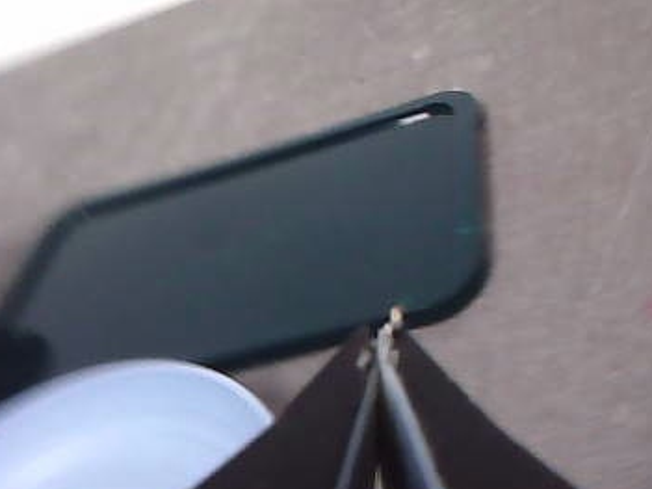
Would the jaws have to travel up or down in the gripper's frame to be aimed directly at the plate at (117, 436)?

It's down in the gripper's frame.

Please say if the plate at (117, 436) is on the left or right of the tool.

Pretty sure it's left.

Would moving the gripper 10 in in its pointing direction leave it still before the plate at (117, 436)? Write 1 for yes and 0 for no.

0

